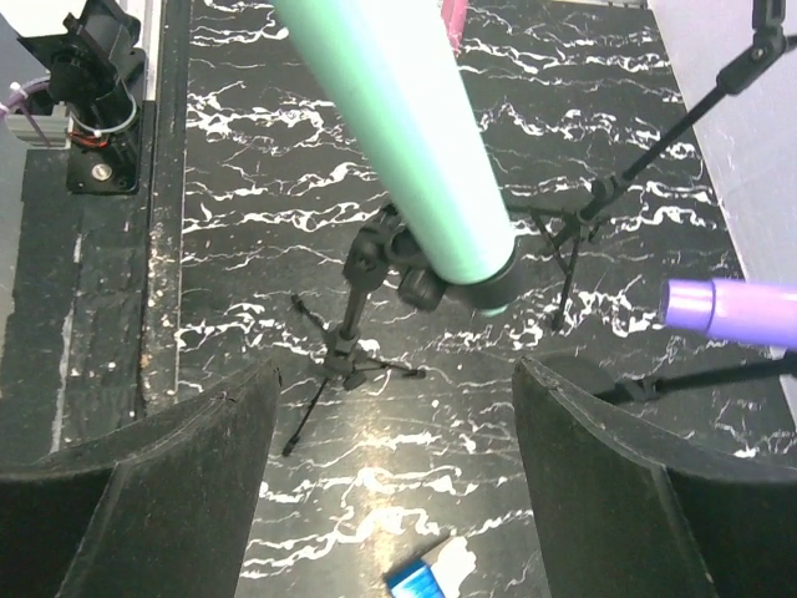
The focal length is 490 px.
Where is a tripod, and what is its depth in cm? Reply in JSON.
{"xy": [770, 44], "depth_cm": 31.1}
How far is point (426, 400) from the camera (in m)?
0.514
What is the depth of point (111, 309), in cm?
49.0
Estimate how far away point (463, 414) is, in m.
0.516
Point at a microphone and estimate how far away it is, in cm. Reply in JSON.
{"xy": [380, 59], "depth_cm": 11.1}
